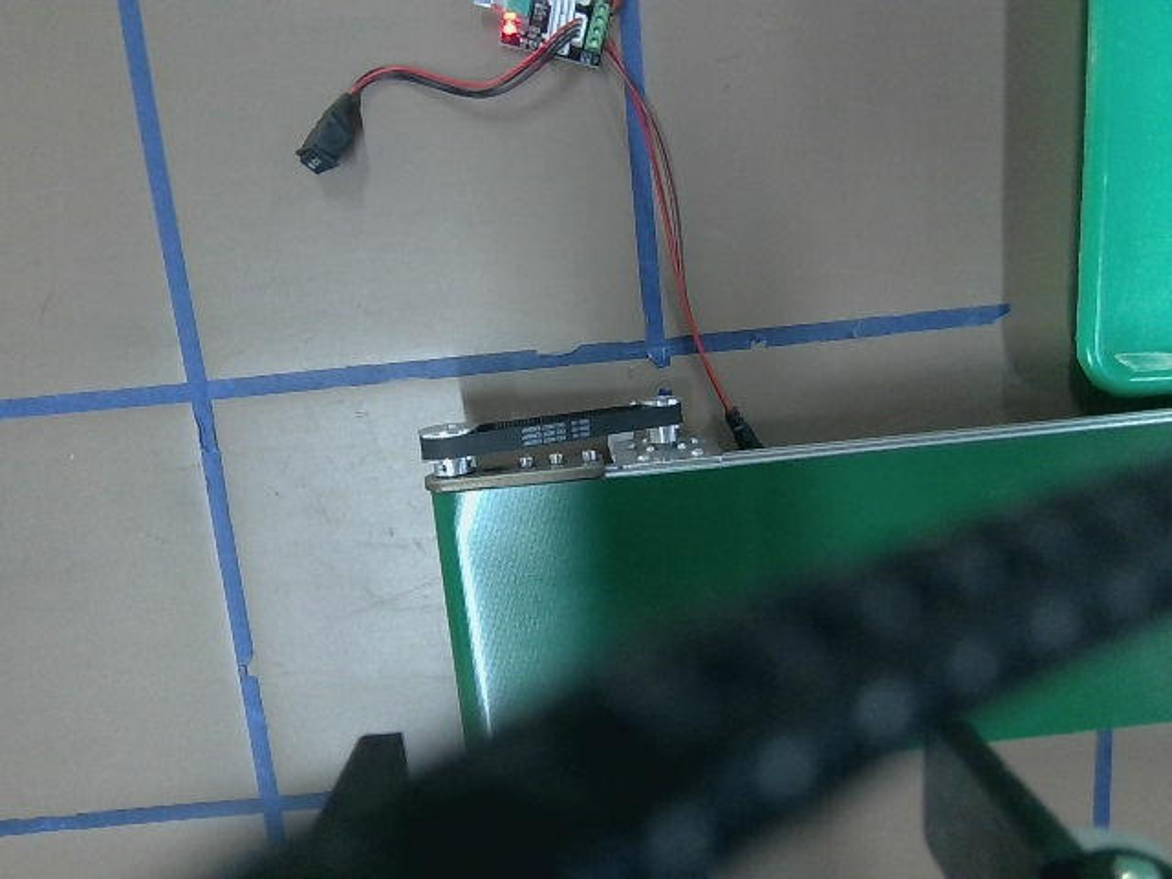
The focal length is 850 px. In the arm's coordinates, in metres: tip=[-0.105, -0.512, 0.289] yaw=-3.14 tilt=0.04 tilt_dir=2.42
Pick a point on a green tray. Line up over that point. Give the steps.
Green tray: pixel (1125, 288)
Spot straight below the gripper: (606, 501)
Gap right in the image ≈ 0.272 m
Gap up in the image ≈ 0.092 m
Image right, in the arm's axes = (cos(yaw), sin(yaw)) = (cos(-3.14), sin(-3.14)) = (-1.000, -0.002)
Image up, in the arm's axes = (-sin(yaw), cos(yaw)) = (0.002, -1.000)
Move = gap right * image right + gap up * image up = 0.272 * (-1.000, -0.002) + 0.092 * (0.002, -1.000) = (-0.272, -0.093) m
Goal = tip + move = (-0.105, -0.512) + (-0.272, -0.093) = (-0.377, -0.605) m
Length of the move = sqrt((-0.272)^2 + (-0.093)^2) = 0.287 m
Lined up before moving (within 0.02 m)? 0.287 >= 0.02, so no
